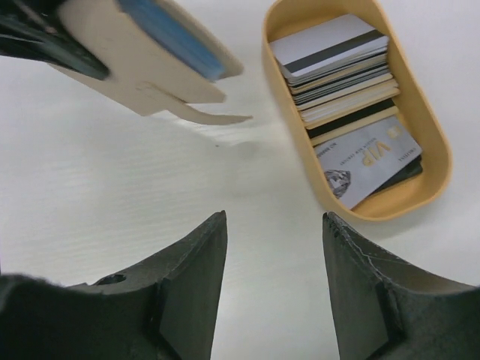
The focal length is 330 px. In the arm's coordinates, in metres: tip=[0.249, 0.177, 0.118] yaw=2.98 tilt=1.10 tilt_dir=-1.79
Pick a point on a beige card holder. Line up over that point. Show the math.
Beige card holder: pixel (151, 82)
Where the gripper would land: (260, 231)
Offset right in the picture: about -0.068 m
Offset up in the picture: about 0.079 m
Picture right, in the arm's axes = (cos(yaw), sin(yaw)) = (cos(2.98), sin(2.98)) = (-0.987, 0.161)
Picture up, in the arm's axes = (-sin(yaw), cos(yaw)) = (-0.161, -0.987)
Move = offset right * picture right + offset up * picture up = -0.068 * (-0.987, 0.161) + 0.079 * (-0.161, -0.987) = (0.054, -0.089) m
Goal = tip + move = (0.249, 0.177) + (0.054, -0.089) = (0.303, 0.088) m
Length of the move = sqrt(0.054^2 + (-0.089)^2) = 0.104 m
Lined up before moving (within 0.02 m)? 0.104 >= 0.02, so no
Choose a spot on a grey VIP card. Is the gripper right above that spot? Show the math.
Grey VIP card: pixel (364, 157)
Where the gripper would land: (260, 231)
Offset right in the picture: about 0.083 m
Offset up in the picture: about 0.059 m
Picture right, in the arm's axes = (cos(yaw), sin(yaw)) = (cos(2.98), sin(2.98)) = (-0.987, 0.161)
Picture up, in the arm's axes = (-sin(yaw), cos(yaw)) = (-0.161, -0.987)
Move = offset right * picture right + offset up * picture up = 0.083 * (-0.987, 0.161) + 0.059 * (-0.161, -0.987) = (-0.091, -0.045) m
Goal = tip + move = (0.249, 0.177) + (-0.091, -0.045) = (0.158, 0.132) m
Length of the move = sqrt((-0.091)^2 + (-0.045)^2) = 0.102 m
Lined up (within 0.02 m)? 0.102 >= 0.02, so no
